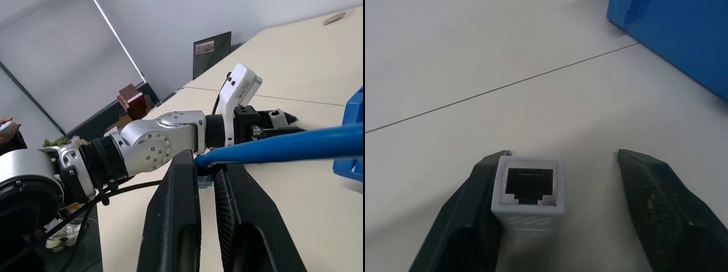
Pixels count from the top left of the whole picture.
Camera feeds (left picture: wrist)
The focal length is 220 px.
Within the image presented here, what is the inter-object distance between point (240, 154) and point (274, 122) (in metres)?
0.262

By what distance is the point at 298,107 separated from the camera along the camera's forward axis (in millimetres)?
392

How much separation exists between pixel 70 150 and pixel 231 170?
0.218 metres

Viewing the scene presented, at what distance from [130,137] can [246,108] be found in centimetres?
14.6

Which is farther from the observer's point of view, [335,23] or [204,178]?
[335,23]

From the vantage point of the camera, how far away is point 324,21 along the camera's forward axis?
632 millimetres

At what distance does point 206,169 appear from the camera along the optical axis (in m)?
0.081

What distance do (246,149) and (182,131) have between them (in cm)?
21.6

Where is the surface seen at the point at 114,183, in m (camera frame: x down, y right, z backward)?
(0.054, -0.075, -0.258)

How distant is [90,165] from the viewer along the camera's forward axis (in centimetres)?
24.5

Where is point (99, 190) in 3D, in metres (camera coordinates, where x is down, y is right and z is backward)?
(0.061, -0.091, -0.255)

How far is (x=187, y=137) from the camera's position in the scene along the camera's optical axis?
0.281 meters

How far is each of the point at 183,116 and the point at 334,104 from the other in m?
0.255

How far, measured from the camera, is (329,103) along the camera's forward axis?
1.190 feet

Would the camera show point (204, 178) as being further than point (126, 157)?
No

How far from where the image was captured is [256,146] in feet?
0.194

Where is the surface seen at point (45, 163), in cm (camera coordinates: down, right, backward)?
(2.7, -13.7, -22.8)

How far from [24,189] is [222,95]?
0.756 feet

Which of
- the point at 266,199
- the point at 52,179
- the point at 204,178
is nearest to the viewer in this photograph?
the point at 266,199

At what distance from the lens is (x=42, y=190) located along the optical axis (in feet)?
0.672

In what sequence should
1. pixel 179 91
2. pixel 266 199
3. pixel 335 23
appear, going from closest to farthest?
1. pixel 266 199
2. pixel 335 23
3. pixel 179 91

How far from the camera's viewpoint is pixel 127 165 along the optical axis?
0.841ft
